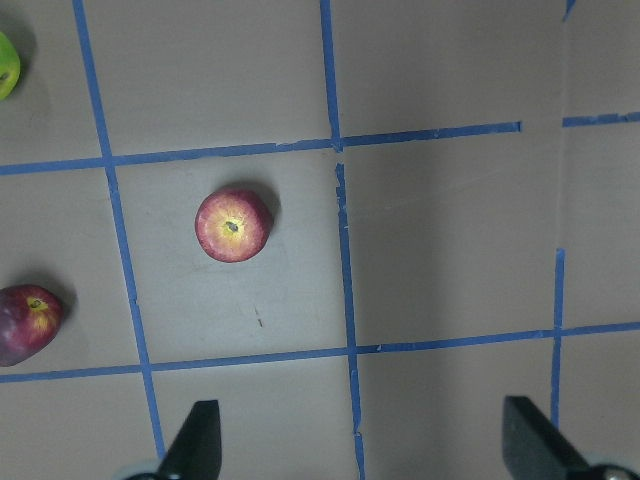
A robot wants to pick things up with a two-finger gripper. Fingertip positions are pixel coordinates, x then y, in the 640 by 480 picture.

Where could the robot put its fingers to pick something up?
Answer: [[198, 196], [270, 248]]

